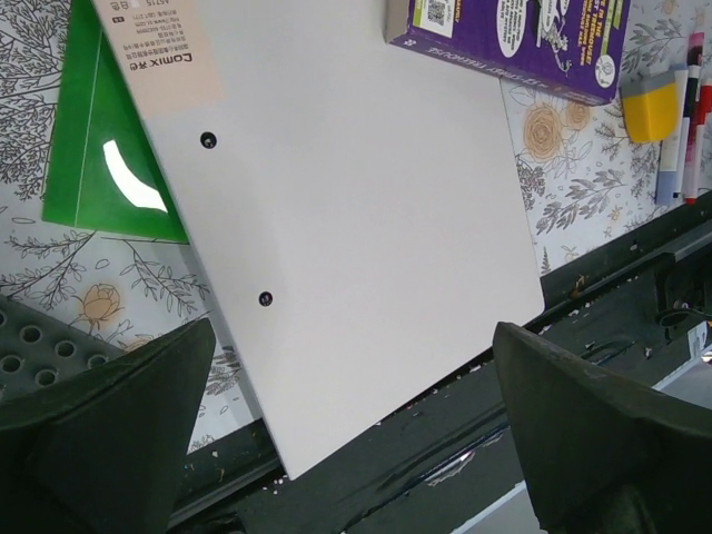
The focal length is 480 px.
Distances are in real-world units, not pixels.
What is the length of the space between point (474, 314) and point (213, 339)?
232mm

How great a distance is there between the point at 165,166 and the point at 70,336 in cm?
9.6

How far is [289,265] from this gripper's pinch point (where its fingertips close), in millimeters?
122

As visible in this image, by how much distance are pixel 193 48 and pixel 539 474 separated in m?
0.223

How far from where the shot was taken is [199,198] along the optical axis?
23.3 cm

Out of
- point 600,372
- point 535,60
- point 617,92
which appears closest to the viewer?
point 600,372

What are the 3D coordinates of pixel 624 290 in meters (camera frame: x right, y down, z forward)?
(0.243, 0.022, 0.428)

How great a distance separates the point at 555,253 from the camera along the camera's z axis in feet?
1.256

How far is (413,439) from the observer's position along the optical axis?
343 millimetres

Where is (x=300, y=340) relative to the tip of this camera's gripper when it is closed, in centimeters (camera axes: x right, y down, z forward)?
(-3.0, 2.2, 12.5)

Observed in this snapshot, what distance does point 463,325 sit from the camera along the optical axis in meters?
0.339

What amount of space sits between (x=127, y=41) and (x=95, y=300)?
125mm

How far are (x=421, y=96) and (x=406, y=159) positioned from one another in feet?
0.134

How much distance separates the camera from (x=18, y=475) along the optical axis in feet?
0.208

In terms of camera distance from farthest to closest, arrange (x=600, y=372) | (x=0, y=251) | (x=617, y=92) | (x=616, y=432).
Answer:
(x=617, y=92) > (x=0, y=251) > (x=600, y=372) > (x=616, y=432)

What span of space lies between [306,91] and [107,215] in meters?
0.120

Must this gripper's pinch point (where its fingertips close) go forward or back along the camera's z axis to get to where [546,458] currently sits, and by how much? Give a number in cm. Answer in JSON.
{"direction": "back", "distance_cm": 4.2}

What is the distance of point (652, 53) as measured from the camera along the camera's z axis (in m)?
0.406

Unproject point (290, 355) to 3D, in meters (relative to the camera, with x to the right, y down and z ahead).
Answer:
(-0.037, 0.050, 0.272)

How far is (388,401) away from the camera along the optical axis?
1.025 feet

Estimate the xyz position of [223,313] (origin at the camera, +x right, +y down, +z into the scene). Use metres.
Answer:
(-0.069, 0.024, 0.248)

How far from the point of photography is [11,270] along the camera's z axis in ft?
0.741

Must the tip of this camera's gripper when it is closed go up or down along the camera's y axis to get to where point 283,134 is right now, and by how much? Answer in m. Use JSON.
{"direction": "up", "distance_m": 0.090}

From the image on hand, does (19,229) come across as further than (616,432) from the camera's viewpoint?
Yes

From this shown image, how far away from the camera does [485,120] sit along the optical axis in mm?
331

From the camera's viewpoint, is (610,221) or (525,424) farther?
(610,221)

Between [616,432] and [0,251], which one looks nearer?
[616,432]
